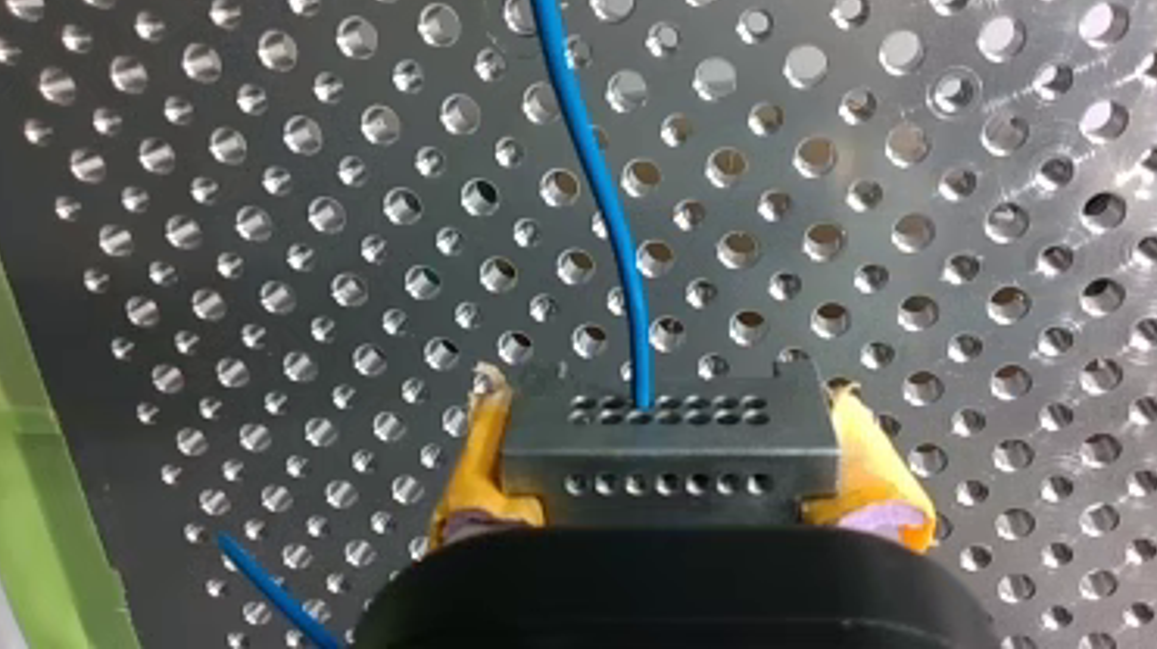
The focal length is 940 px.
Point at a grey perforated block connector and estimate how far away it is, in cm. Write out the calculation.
Pixel: (715, 457)
Endpoints: (503, 447), (833, 443)
Span in pixels = sqrt((833 - 503)^2 + (447 - 443)^2) = 330 px
Physical span: about 4.2 cm
Depth = focal length * physical span / span in pixels = 940 * 4.2 / 330 = 12.0 cm
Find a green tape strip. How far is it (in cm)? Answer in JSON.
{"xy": [54, 569], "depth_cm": 29.4}
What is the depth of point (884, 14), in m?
0.199
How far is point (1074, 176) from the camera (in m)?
0.206
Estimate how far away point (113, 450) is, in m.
0.272
